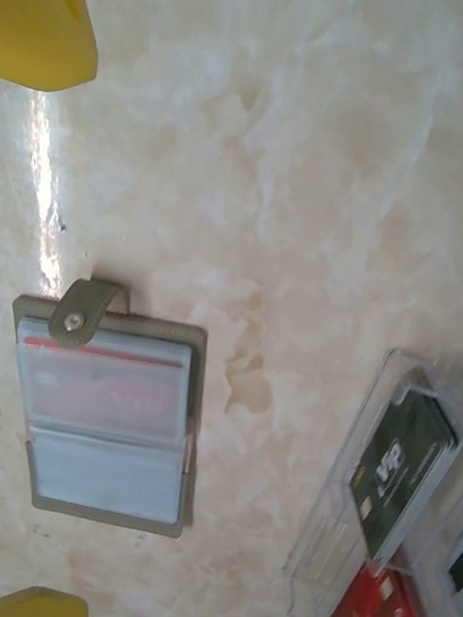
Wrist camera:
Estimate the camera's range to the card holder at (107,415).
about 30.1 cm
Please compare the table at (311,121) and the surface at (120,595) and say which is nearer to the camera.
the table at (311,121)
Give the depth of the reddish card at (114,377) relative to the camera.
about 28.8 cm
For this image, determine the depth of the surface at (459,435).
about 22.4 cm
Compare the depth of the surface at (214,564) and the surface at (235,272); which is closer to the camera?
the surface at (235,272)
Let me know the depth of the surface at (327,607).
about 36.9 cm
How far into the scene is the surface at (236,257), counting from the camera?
about 25.5 cm
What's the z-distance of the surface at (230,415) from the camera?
about 30.0 cm
